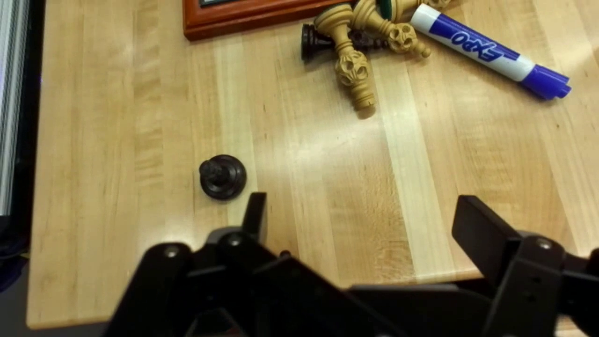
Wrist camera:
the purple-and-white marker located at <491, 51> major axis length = 12.2 cm
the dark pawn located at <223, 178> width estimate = 3.7 cm
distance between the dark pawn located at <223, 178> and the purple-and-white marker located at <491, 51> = 21.6 cm
